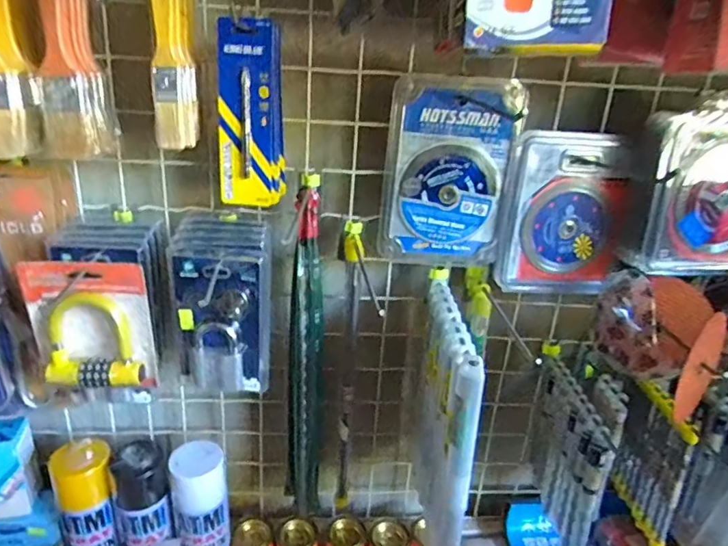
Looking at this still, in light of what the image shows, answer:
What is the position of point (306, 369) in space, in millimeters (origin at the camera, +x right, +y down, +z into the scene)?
(-66, 111, 592)

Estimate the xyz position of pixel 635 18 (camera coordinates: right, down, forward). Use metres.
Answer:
(0.224, -0.211, 0.429)

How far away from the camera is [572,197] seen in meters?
0.554

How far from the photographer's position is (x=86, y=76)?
0.438 metres

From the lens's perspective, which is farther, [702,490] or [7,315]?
[702,490]

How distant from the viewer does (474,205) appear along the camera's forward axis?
553mm

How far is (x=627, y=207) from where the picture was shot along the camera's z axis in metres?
0.536

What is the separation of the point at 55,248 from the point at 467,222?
409 mm

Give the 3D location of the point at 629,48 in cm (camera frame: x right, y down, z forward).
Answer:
(22.9, -19.5, 44.9)

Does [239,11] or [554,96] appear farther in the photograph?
[554,96]

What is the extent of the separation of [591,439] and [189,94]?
515 millimetres

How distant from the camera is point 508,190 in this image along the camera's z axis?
0.548 meters

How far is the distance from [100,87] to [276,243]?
0.233 m

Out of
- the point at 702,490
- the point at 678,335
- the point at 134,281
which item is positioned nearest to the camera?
the point at 134,281

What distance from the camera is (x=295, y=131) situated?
579mm

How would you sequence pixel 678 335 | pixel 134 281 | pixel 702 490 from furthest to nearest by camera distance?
pixel 702 490
pixel 678 335
pixel 134 281

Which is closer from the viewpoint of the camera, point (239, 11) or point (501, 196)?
point (239, 11)

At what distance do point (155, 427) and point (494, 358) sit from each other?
461 mm

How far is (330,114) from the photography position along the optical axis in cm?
57.6

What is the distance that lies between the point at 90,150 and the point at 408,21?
1.067 ft

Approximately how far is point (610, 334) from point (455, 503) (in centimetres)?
23.7

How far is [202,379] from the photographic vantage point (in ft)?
1.663

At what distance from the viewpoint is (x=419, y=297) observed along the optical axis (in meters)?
0.649
